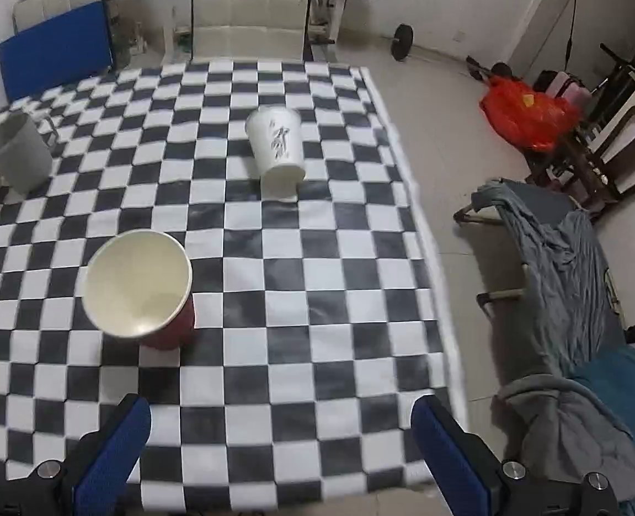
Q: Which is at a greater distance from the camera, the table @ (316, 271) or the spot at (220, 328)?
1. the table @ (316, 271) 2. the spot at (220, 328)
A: 1
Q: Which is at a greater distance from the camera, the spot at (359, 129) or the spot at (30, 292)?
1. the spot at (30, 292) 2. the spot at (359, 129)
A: 2
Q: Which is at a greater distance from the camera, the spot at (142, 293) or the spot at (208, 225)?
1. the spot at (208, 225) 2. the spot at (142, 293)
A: 1
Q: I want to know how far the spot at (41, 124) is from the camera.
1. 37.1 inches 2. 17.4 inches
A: 2
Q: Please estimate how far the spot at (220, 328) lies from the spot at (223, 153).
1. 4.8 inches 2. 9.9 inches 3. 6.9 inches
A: 2
